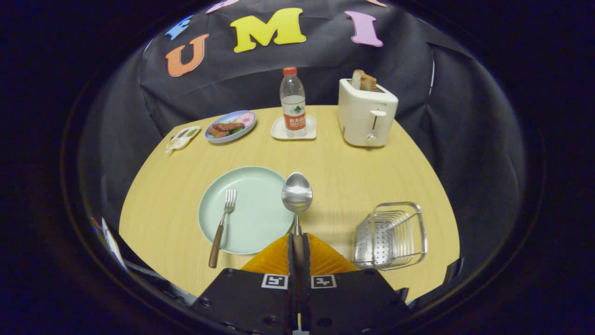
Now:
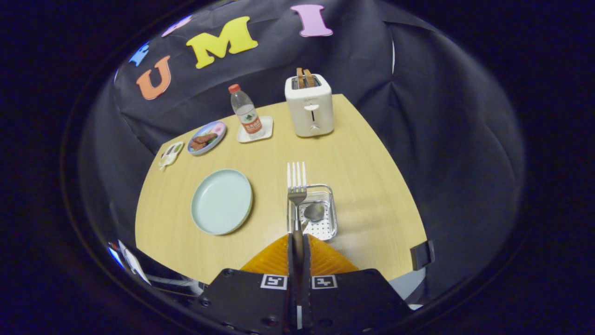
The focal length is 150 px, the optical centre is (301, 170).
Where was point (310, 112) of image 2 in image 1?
[374, 118]
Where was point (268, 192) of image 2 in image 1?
[314, 205]
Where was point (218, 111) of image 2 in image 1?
[245, 103]
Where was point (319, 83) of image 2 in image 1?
[380, 90]
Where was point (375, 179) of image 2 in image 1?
[425, 201]
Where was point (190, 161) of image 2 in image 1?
[206, 149]
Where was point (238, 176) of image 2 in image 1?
[275, 177]
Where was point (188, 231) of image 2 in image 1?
[187, 237]
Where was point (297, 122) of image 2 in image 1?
[351, 127]
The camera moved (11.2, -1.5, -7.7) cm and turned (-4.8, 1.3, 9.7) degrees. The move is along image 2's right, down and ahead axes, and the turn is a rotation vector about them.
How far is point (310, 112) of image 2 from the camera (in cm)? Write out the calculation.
In image 1: (374, 118)
Lens distortion: too large to triangulate
Depth ≈ 36.9 cm
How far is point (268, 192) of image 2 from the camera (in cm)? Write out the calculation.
In image 1: (314, 205)
Lens distortion: small
With the camera's turn undone = (314, 205) rotated by (4.8, -1.3, -9.7) degrees = (315, 190)
Disparity in x = 315 − 268 = 47 px
Pixels from centre = 315 − 301 = 14 px
Depth = (focal length × move right − pixels from centre × move ahead) ÷ disparity = (150 × 11.2 − 14 × (-7.7)) ÷ 47 = (1680 − (-107.8)) ÷ 47 = 1787.8 ÷ 47 = 38.0 cm
